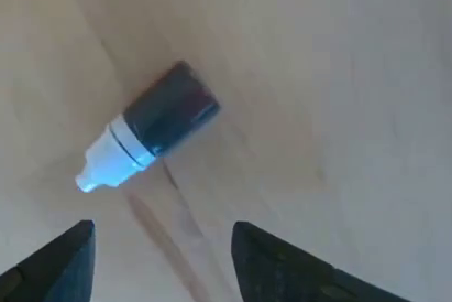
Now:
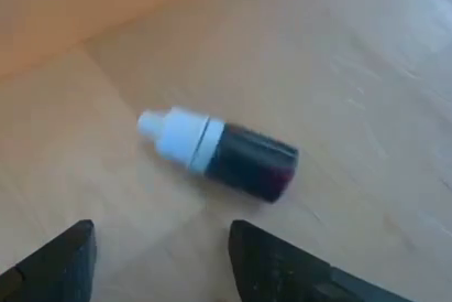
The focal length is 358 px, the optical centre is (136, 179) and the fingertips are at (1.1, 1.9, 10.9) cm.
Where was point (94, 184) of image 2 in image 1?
[29, 88]
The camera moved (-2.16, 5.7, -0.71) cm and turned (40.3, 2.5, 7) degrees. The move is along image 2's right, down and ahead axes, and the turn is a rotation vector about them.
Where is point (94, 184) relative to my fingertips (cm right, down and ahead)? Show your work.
Match in image 1: (29, 88)
Lens distortion: small
Corrected for the turn = (29, 88) rotated by (-40.3, -2.5, -7) degrees = (6, 371)
Disparity in y = 371 − 184 = 187 px
Pixels from centre = 371 − 179 = 192 px
Depth = (focal length × move down − pixels from centre × move ahead) ÷ disparity = (358 × 5.7 − 192 × (-0.71)) ÷ 187 = (2040.6 − (-136.32)) ÷ 187 = 2176.92 ÷ 187 = 11.6 cm
Right of the camera = (x − centre x) × depth ÷ focal length = (94 − 136) × 11.6 ÷ 358 = -1.4 cm
Down from the camera = (y − centre y) × depth ÷ focal length = (184 − 179) × 11.6 ÷ 358 = 0.2 cm
From the fingertips = (right, down, depth) − fingertips = (-1.4, 0.2, 11.6) − (1.1, 1.9, 10.9) = (-2.5, -1.7, 0.7) cm
If I closed now, would that point be between the fingertips? maybe
